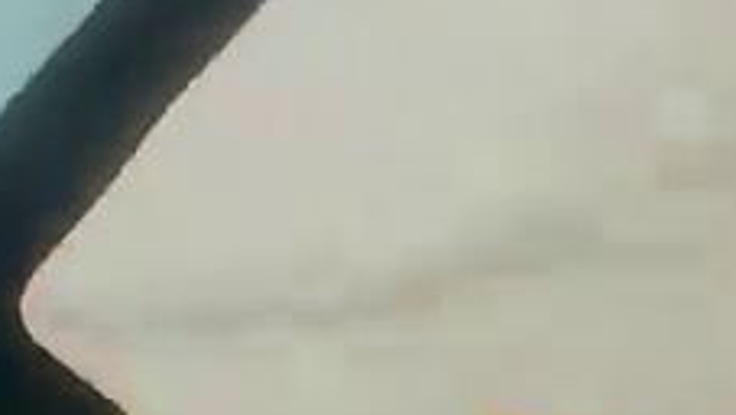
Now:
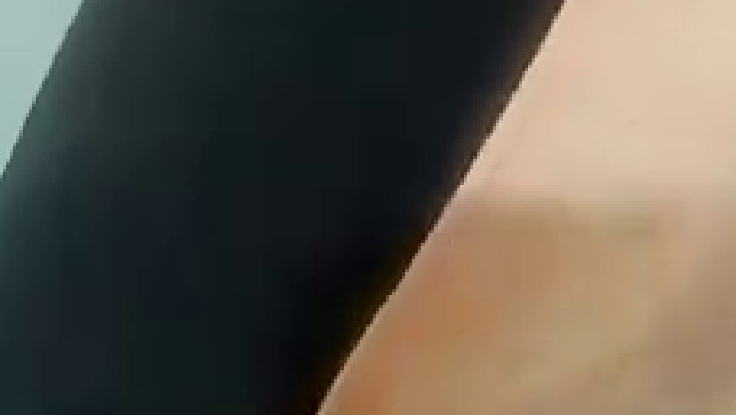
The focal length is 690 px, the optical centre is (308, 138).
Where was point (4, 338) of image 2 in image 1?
out of view
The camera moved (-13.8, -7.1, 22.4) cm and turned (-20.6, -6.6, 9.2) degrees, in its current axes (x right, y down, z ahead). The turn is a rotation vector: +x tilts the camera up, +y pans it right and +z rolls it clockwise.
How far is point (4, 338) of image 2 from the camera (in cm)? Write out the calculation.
Match in image 1: out of view, so can't triangulate
Estimated depth ≈ 29.3 cm
